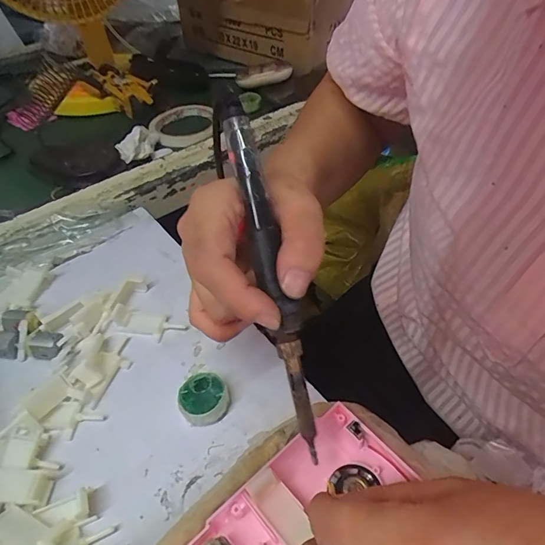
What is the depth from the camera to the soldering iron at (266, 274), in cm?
21.4
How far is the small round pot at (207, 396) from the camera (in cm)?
28.3
